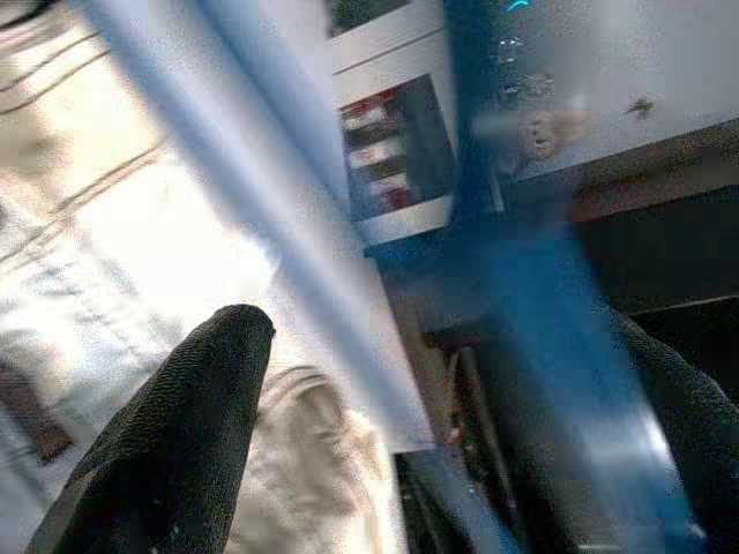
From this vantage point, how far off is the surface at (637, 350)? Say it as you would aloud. Seventy-four millimetres
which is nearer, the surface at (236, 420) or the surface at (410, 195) The surface at (236, 420)
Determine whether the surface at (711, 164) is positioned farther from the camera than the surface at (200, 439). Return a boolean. True
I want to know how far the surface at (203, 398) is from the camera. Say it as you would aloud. Seventy-one millimetres
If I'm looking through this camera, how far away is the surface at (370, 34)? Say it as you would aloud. Nine hundred fifteen millimetres
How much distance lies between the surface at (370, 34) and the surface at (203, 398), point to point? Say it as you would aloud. Nine hundred seventy-six millimetres
